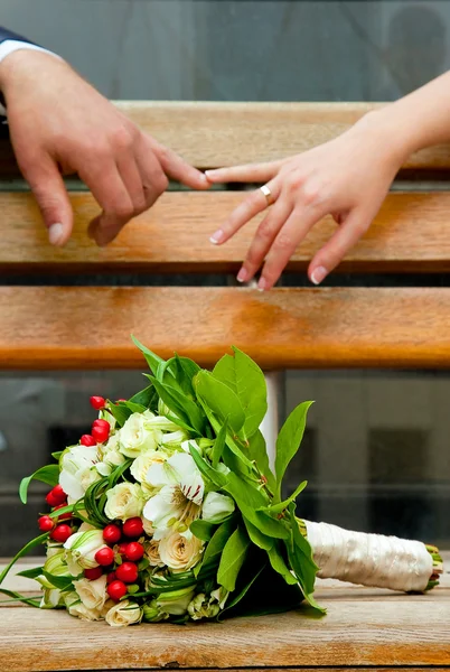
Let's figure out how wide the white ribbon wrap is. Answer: about 4.5 centimeters
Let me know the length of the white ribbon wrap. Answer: about 11.2 centimeters
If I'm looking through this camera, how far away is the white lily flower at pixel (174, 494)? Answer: about 97.3 centimeters
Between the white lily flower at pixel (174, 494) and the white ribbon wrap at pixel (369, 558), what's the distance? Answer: about 21.2 centimeters
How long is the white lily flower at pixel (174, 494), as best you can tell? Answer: about 6.8 centimeters
